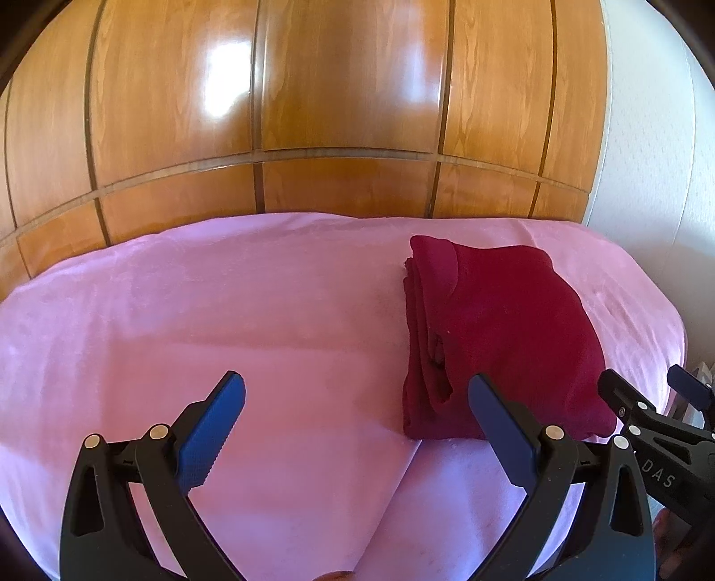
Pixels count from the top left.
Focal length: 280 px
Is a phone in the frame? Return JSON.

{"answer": false}

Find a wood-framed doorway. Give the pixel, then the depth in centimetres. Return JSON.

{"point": null, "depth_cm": null}

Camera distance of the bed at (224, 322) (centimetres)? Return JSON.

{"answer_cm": 26.7}

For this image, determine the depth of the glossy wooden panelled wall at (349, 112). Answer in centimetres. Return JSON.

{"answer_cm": 44.3}

